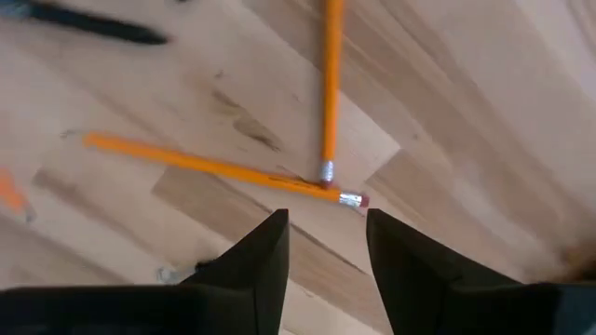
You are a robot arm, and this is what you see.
How much farther than point (306, 20) is point (566, 265) from the camera, in m?
Answer: Around 0.073 m deeper.
What's the camera depth reading for point (336, 249), in m?
Answer: Roughly 0.218 m.
What's farther from the viewpoint: point (407, 257) or point (415, 165)?
Answer: Looks like point (415, 165).
What distance is point (350, 149) from the camera at, in m?
Answer: Close to 0.182 m.
how far away is point (487, 36) from the camera in this shot
(Unit: m)
Answer: Roughly 0.152 m.
Please give distance of point (566, 265) from point (350, 149). (Unit: m)
Answer: About 0.192 m apart.
